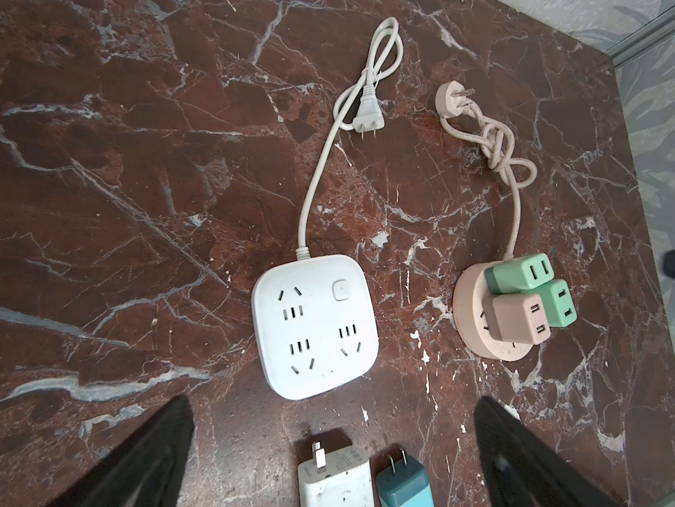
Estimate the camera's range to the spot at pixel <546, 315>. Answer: around 27.8 cm
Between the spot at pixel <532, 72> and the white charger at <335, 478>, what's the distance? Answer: around 58.2 cm
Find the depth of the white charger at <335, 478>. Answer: around 21.4 cm
